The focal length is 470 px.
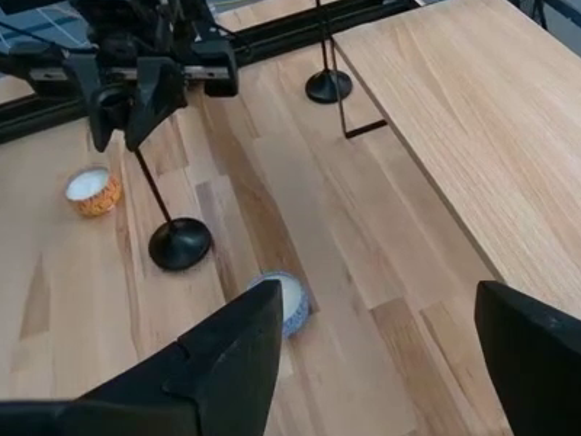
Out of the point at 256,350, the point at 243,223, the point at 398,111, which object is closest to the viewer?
the point at 256,350

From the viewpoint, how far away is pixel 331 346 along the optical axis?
18.00 inches

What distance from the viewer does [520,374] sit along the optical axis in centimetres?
8.1

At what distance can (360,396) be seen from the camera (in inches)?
16.69

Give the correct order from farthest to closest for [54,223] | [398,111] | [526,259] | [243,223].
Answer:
[54,223]
[243,223]
[398,111]
[526,259]

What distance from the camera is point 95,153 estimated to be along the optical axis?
27.62 inches

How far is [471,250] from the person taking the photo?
49.0cm

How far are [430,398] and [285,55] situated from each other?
0.575 metres

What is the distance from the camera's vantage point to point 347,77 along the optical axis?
2.308 ft

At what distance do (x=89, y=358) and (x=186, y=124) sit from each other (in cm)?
35.0

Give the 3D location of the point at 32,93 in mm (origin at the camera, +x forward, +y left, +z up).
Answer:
(811, 414, 201)

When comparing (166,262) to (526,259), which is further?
(166,262)

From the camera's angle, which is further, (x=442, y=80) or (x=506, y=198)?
(x=442, y=80)

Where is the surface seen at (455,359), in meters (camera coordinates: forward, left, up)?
(0.425, -0.154, -0.132)

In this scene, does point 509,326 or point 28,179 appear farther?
point 28,179

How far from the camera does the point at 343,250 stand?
0.523 m

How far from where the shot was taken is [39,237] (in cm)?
61.8

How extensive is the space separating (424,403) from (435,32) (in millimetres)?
373

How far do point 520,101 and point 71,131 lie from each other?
2.070ft

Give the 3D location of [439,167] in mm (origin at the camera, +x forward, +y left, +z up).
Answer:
(374, -122, 41)

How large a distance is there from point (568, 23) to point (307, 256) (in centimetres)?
222.6

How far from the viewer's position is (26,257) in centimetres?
60.2

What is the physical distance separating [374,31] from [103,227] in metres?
0.399
